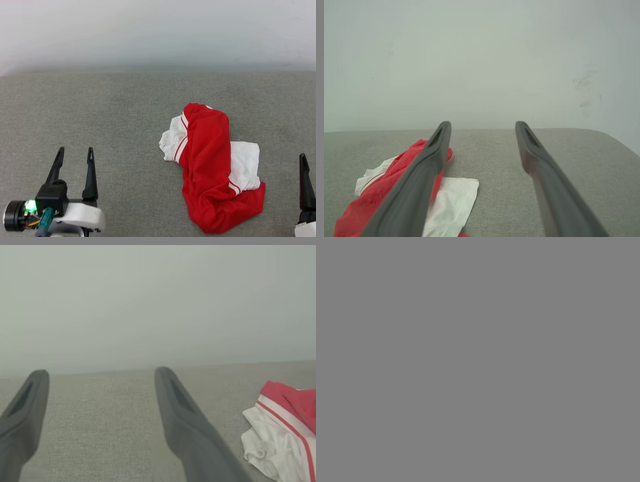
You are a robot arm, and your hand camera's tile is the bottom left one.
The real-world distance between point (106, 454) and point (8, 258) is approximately nineteen inches.
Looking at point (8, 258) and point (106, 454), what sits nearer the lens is point (106, 454).
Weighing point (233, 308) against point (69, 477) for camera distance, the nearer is point (69, 477).
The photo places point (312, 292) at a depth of twenty-six inches.
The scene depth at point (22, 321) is twenty-three inches.
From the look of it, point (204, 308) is twenty-five inches from the camera.
